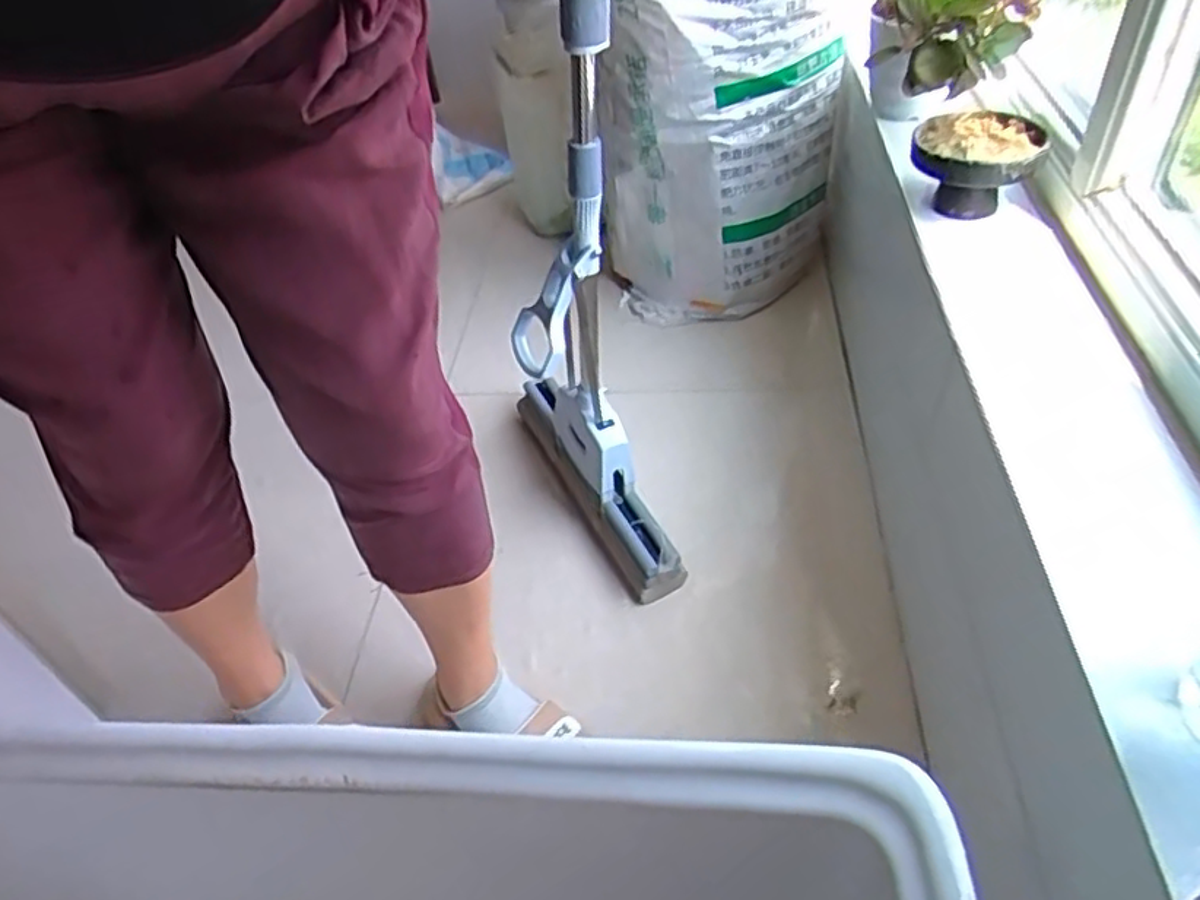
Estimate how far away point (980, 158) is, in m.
0.816
